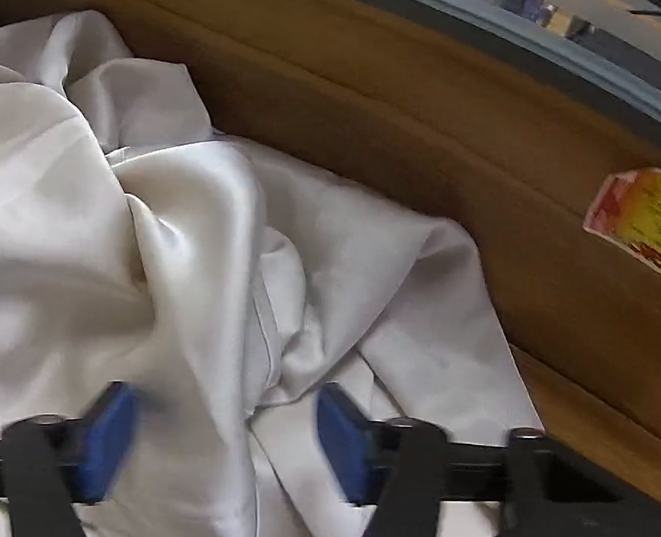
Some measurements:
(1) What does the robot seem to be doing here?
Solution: Probably picking up or handling fabric.
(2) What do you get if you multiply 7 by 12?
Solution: Multiplying 7 by 12 gives 84.
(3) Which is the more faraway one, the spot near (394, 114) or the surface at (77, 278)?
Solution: the spot near (394, 114)
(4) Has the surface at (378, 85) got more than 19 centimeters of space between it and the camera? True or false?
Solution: true
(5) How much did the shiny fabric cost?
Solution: Can't tell from the photo.
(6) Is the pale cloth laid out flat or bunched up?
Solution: It is bunched up, with lots of loose folds.
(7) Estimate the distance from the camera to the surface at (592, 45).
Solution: roughly 19.0 centimeters
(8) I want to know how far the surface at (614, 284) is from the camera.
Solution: roughly 24.0 centimeters
